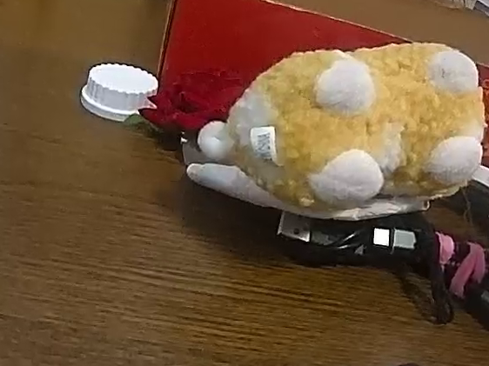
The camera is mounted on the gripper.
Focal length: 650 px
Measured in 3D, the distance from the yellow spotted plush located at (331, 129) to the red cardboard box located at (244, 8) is 14.8 centimeters.
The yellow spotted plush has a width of 5.1 centimeters.
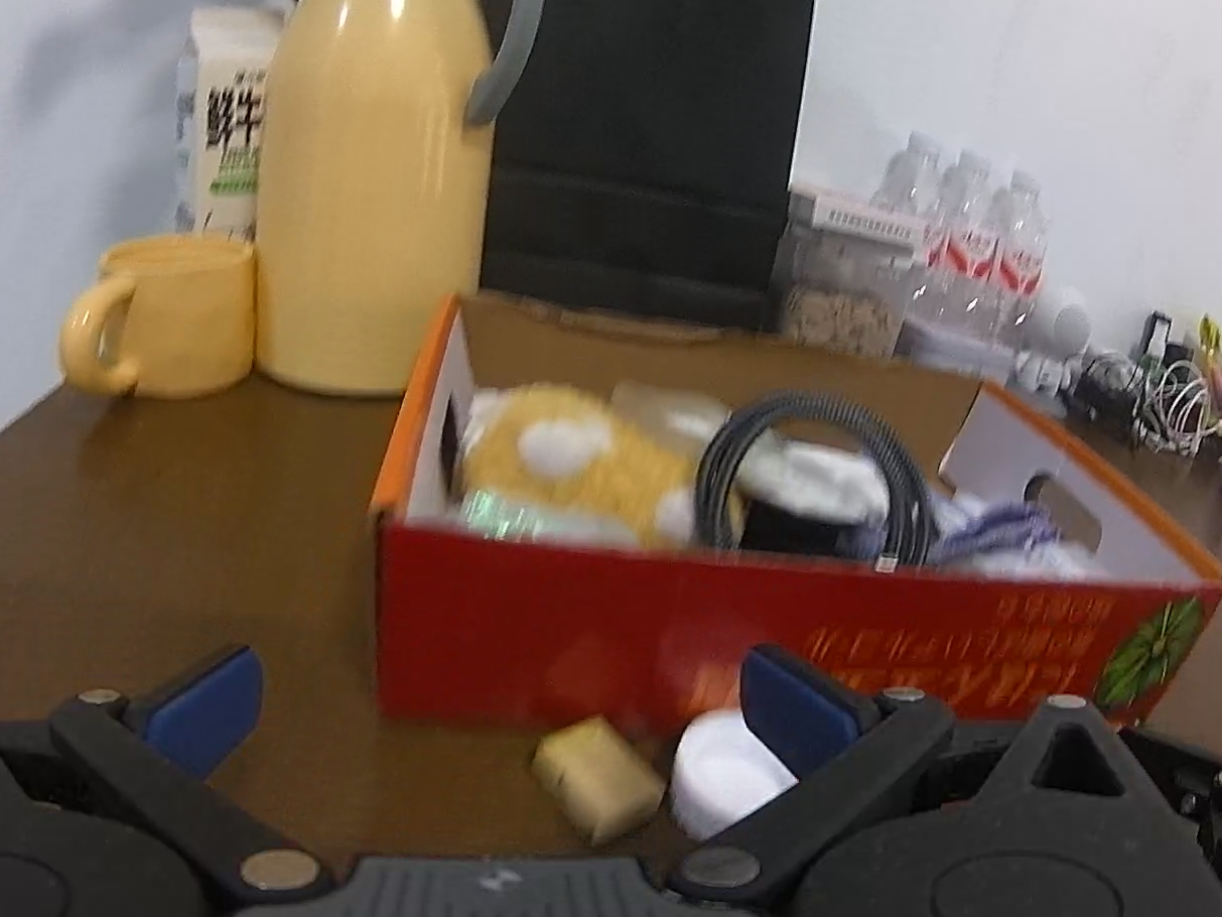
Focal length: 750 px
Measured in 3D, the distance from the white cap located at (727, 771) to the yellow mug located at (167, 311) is 35.3 centimeters.
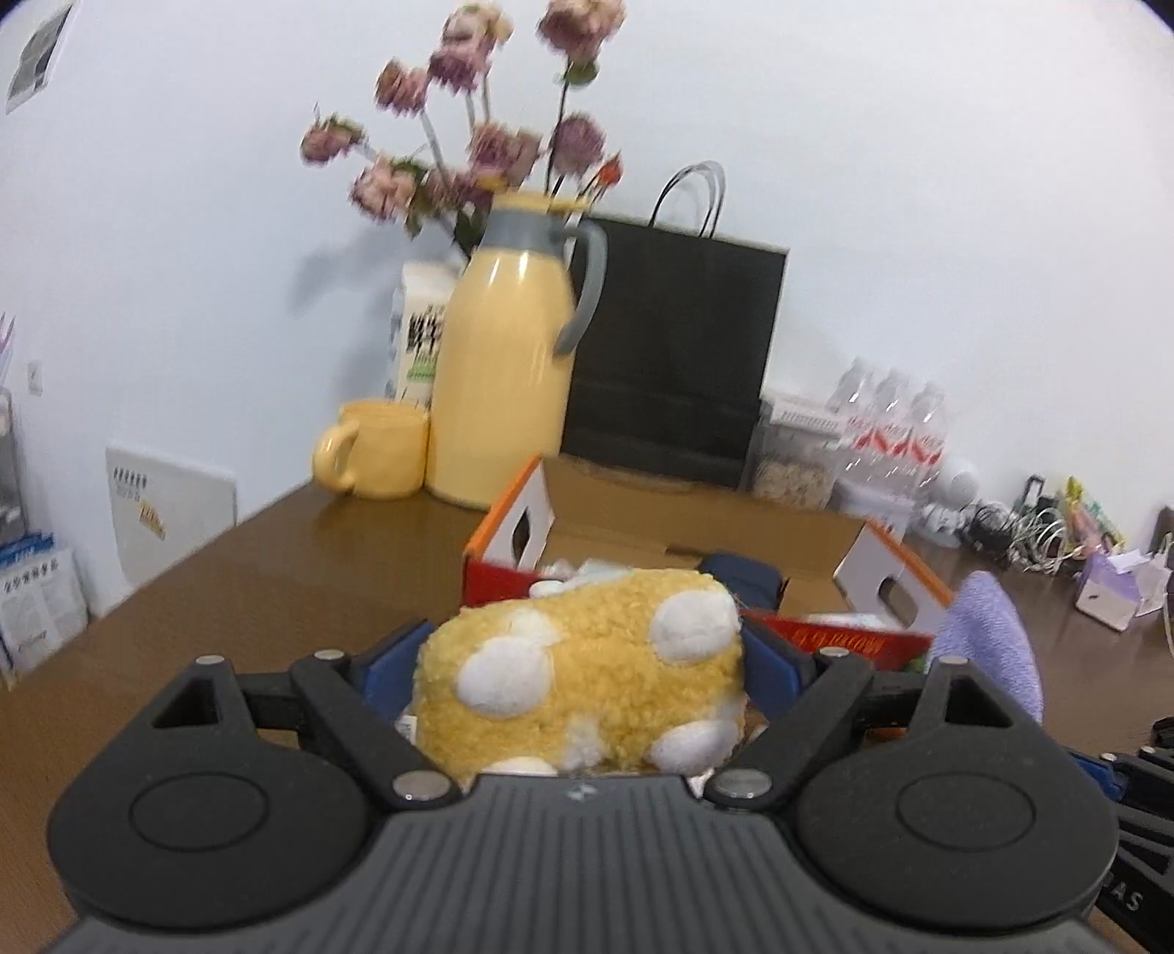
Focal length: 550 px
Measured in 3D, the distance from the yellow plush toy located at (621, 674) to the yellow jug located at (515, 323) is 42.2 centimeters.
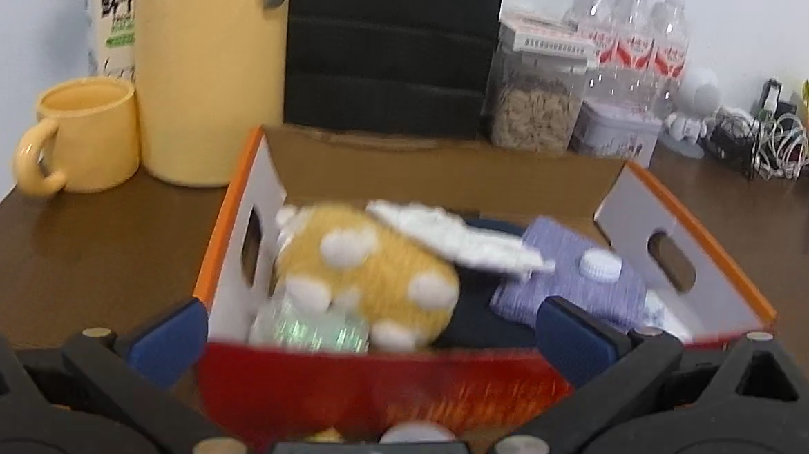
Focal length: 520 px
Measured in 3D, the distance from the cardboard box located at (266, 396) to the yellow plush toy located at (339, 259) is 7.6 centimeters.
